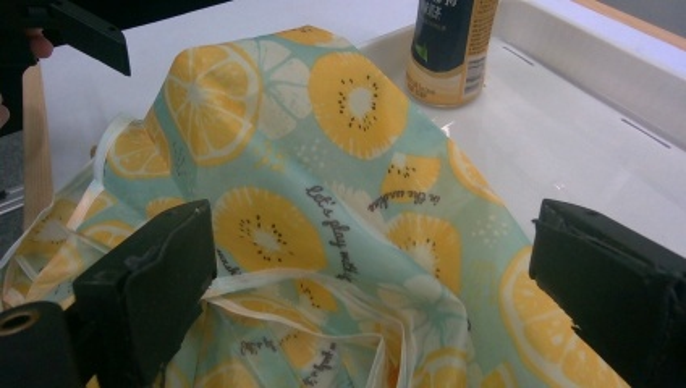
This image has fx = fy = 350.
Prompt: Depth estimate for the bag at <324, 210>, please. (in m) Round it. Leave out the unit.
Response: 0.11

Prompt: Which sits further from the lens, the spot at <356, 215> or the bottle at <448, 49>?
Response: bottle at <448, 49>

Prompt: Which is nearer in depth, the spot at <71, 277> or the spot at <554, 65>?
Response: spot at <71, 277>

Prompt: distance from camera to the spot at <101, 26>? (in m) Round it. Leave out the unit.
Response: 0.18

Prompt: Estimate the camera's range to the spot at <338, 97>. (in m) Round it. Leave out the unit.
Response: 0.14

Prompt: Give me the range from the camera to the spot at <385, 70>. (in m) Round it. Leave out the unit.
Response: 0.29

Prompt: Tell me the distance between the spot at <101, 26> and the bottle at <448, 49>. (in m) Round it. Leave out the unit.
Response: 0.20

